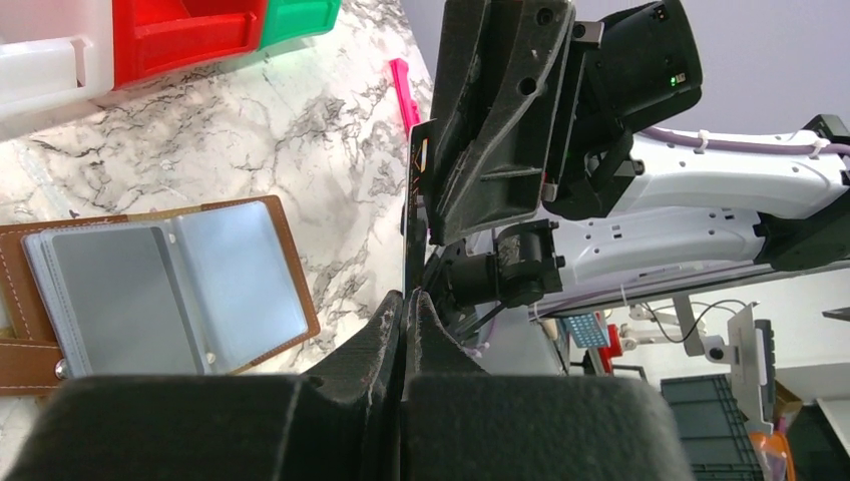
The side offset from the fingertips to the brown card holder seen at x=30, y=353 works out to 15.3 cm to the left.
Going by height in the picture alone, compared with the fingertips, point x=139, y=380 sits lower.
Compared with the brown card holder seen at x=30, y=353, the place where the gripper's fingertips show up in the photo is higher.
